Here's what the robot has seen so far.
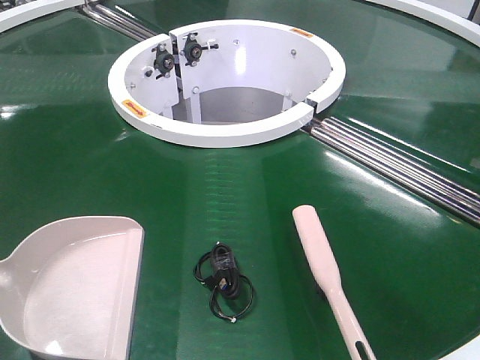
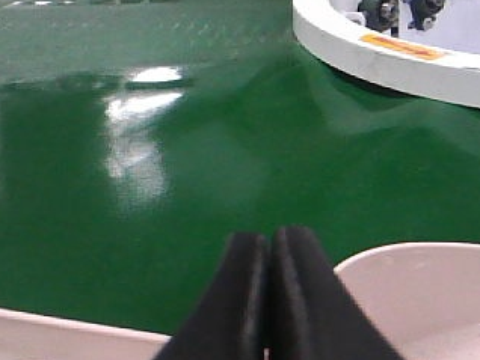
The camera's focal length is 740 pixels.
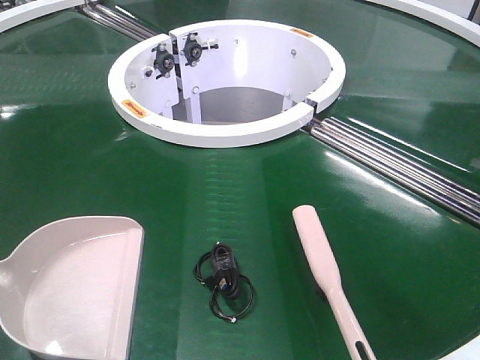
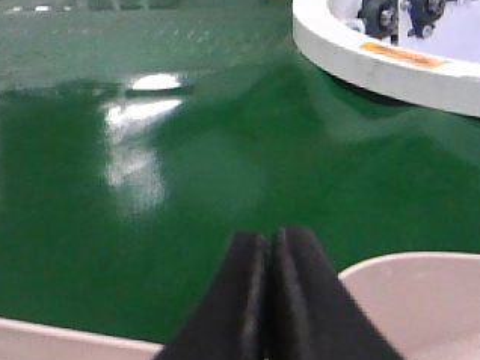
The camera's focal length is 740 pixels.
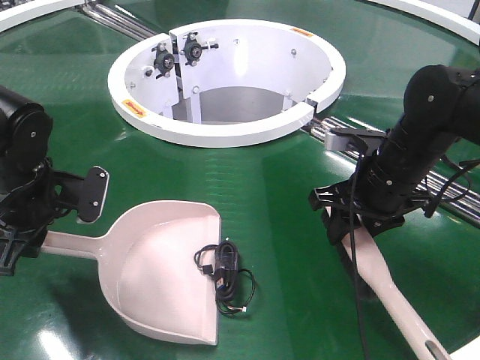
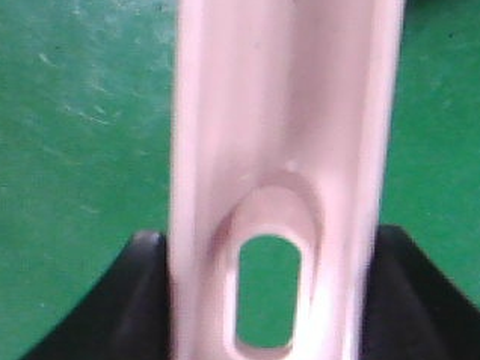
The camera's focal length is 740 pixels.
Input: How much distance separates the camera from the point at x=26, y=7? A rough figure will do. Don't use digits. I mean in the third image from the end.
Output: one thousand eleven millimetres
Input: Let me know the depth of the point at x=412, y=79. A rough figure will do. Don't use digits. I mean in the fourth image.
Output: six hundred two millimetres
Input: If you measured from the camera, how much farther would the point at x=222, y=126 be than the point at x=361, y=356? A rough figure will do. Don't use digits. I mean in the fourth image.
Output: five hundred twenty-four millimetres
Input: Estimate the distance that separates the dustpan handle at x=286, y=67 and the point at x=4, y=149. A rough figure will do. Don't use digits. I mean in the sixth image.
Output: one hundred thirty-seven millimetres
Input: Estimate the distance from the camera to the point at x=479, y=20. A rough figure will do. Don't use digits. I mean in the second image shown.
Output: one thousand sixty-six millimetres
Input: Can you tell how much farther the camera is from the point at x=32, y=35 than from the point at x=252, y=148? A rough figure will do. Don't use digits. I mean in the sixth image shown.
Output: seventy-nine millimetres
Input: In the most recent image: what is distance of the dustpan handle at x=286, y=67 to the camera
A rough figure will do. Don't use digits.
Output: one hundred nineteen millimetres
